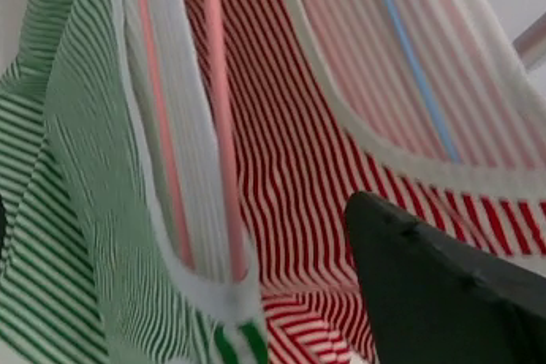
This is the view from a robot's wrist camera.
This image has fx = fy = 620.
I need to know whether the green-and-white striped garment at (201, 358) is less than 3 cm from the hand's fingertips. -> no
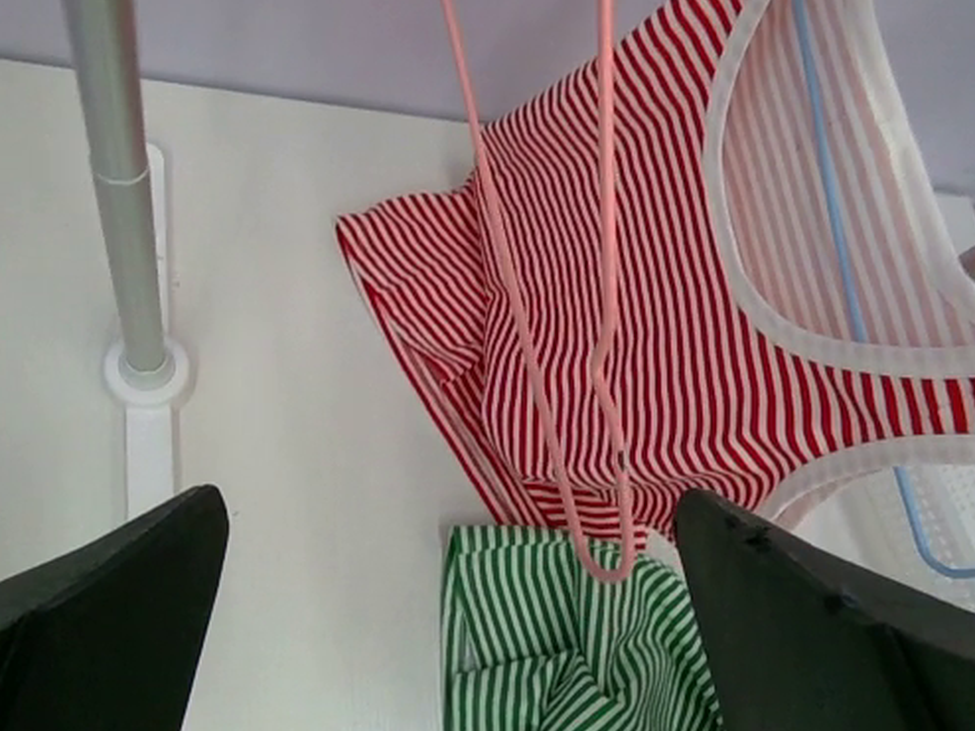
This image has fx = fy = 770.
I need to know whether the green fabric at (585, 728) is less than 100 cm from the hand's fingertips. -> yes
